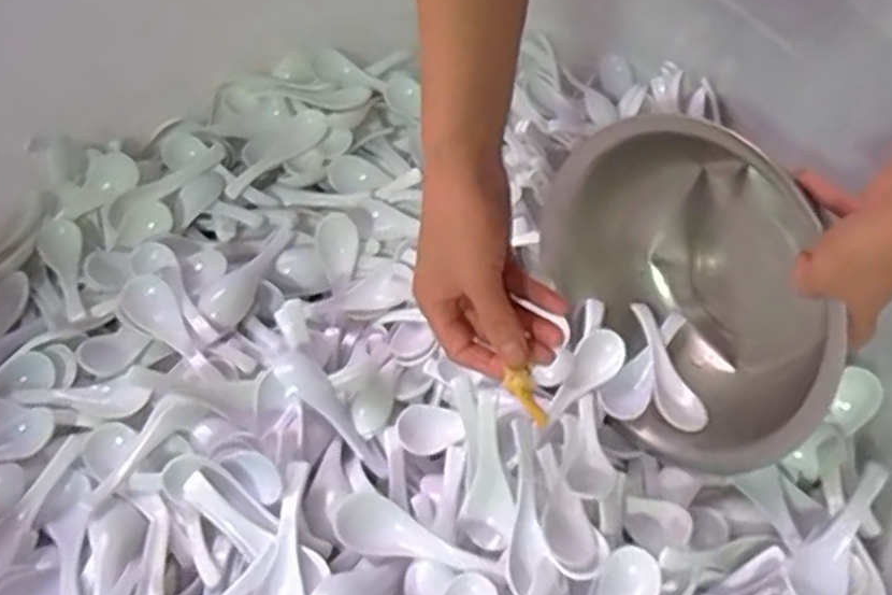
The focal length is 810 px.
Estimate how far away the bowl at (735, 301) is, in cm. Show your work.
Edges: (693, 118), (693, 470)
Actual size: about 26.4 cm
Apparent size = 470 - 118 = 352 px
Depth = focal length * actual size / apparent size = 810 * 26.4 / 352 = 60.8 cm
